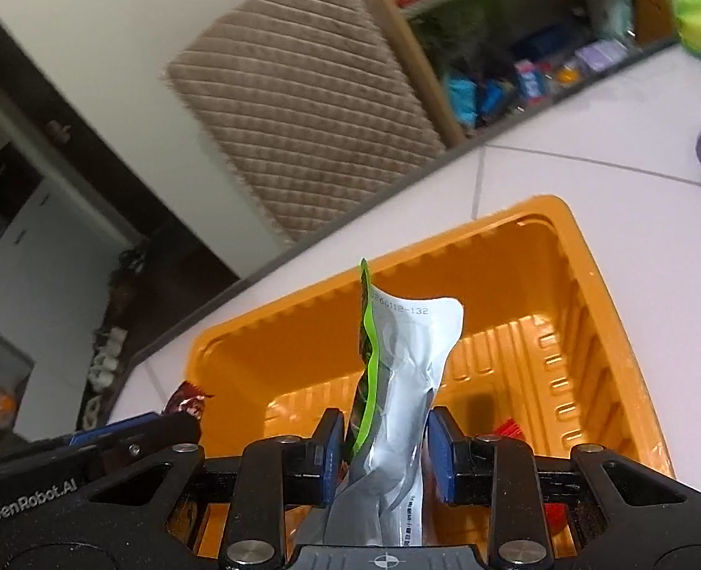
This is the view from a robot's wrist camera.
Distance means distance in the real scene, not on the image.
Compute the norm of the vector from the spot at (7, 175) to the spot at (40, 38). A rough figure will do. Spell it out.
one hundred ninety centimetres
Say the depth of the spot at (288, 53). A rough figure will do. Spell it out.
eighty-six centimetres
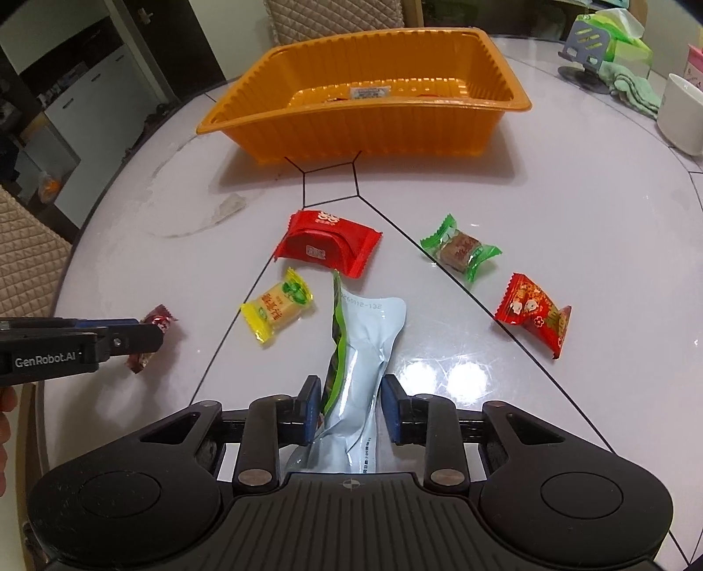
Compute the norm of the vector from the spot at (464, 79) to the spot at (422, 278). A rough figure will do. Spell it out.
twenty-nine centimetres
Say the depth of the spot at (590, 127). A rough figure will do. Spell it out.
twenty-five centimetres
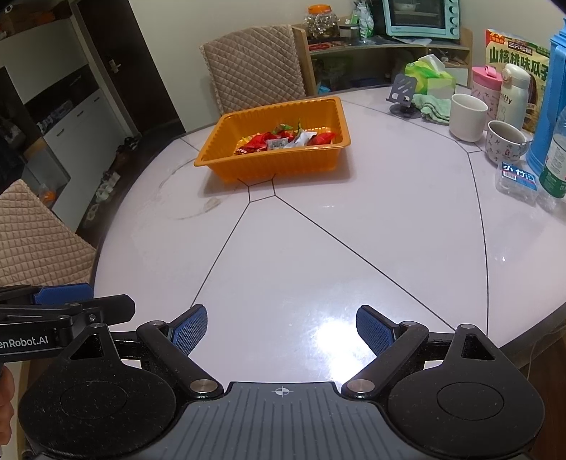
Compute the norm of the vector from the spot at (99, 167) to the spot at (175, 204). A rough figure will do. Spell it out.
two hundred forty-five centimetres
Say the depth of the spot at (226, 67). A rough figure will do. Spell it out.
one hundred nine centimetres
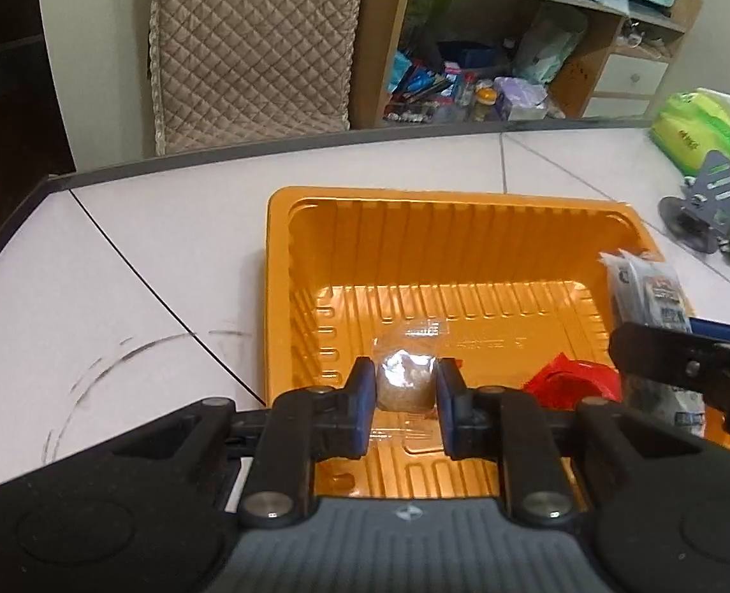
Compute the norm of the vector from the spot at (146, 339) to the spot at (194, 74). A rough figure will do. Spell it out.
seventy-six centimetres
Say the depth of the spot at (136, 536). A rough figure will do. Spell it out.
five centimetres
